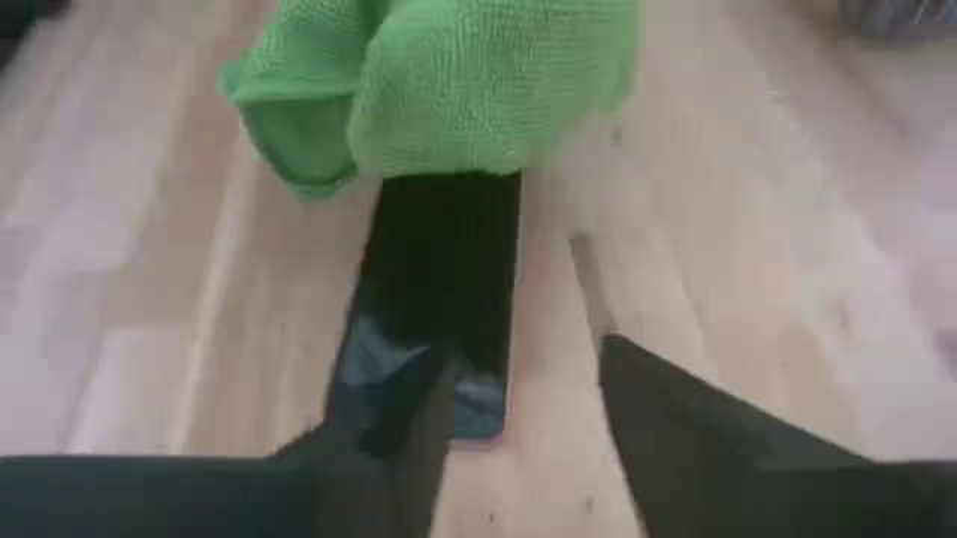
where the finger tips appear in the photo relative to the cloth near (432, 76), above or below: below
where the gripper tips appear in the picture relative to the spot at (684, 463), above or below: above
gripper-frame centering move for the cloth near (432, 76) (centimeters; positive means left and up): +2.3, +5.9
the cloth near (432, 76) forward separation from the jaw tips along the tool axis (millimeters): 38
